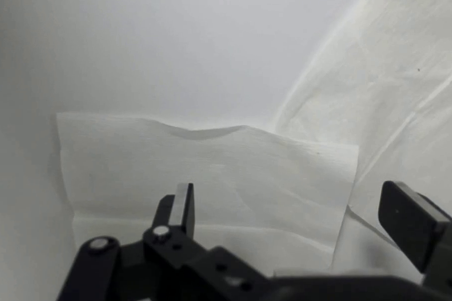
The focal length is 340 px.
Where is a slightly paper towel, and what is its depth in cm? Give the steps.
Location: (273, 180)
Edges: (62, 169), (343, 213)
Apparent size = sqrt((343 - 62)**2 + (213 - 169)**2) = 284 px
Physical size ~ 20.4 cm
Distance = focal length * physical size / apparent size = 340 * 20.4 / 284 = 24.4 cm
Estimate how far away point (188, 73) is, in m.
0.214
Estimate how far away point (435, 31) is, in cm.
19.2
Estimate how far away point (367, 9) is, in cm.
19.0
